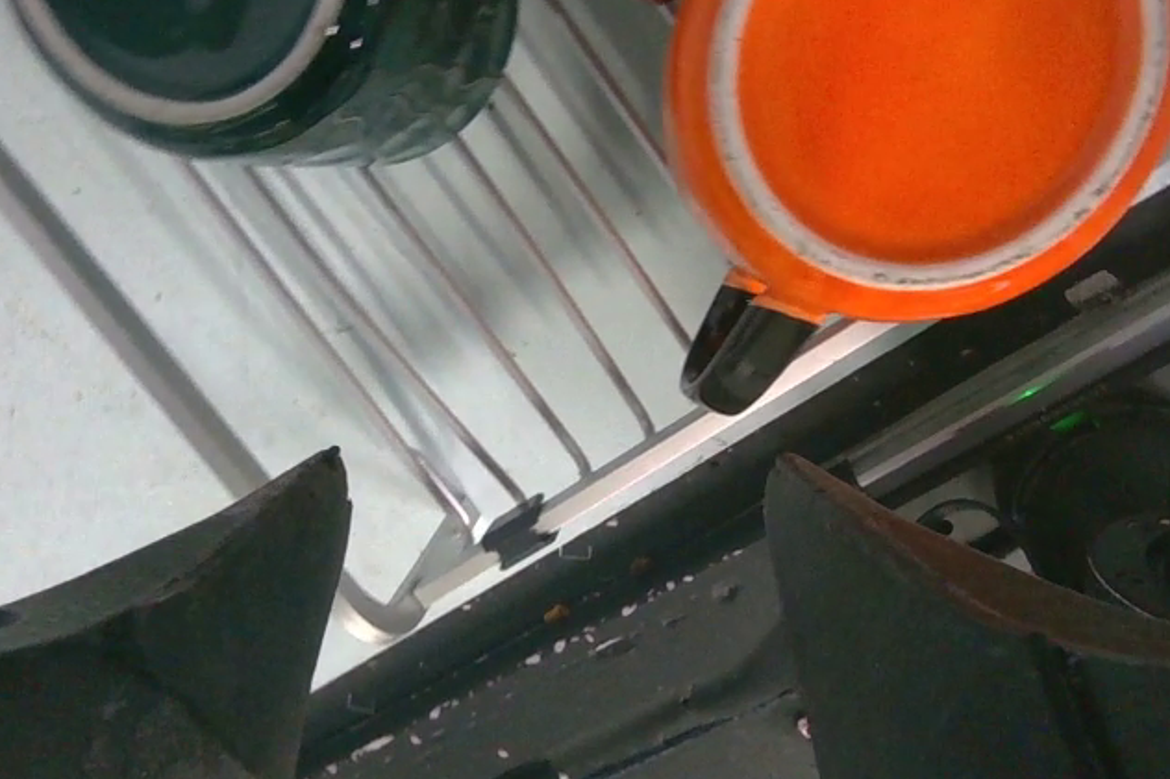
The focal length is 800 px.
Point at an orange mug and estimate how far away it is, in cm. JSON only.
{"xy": [926, 89], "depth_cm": 12.8}
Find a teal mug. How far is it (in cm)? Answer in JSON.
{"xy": [278, 52], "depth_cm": 14.2}
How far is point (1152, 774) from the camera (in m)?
0.056
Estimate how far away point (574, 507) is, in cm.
22.6
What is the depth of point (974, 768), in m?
0.079
